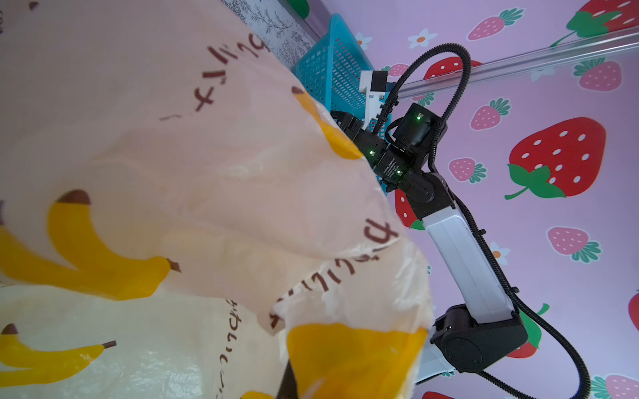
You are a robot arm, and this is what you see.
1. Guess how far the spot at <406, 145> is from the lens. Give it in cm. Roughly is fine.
37cm
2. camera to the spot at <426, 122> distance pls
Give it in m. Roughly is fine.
0.35m
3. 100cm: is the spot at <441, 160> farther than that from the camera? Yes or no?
no
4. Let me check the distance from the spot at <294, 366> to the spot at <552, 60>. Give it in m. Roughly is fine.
0.87m
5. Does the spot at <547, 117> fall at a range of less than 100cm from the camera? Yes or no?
yes
